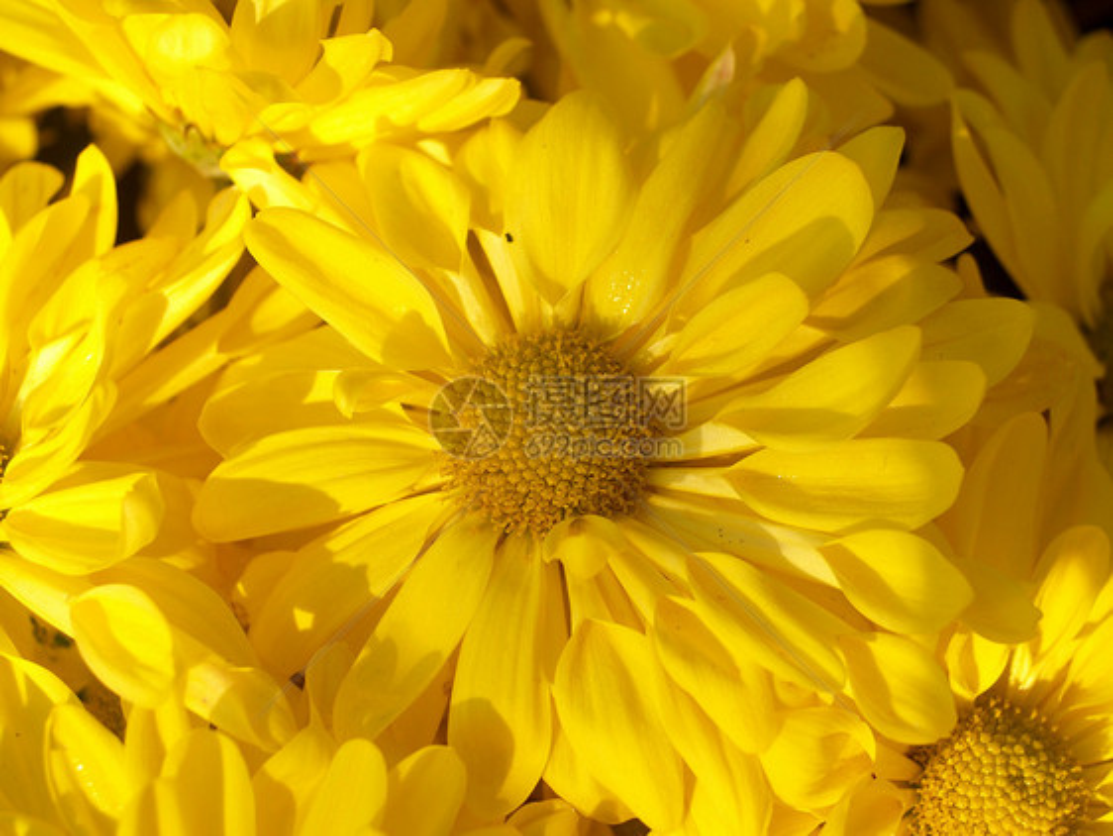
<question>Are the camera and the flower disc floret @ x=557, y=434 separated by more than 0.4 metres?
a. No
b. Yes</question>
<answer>a</answer>
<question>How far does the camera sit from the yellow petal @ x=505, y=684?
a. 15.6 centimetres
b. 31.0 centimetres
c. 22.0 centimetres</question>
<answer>a</answer>
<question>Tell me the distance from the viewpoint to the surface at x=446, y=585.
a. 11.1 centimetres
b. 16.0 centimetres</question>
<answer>b</answer>
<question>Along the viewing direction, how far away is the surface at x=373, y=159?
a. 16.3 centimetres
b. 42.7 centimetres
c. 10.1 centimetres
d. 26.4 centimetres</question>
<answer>a</answer>
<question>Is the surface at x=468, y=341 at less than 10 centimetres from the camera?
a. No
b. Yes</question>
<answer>a</answer>
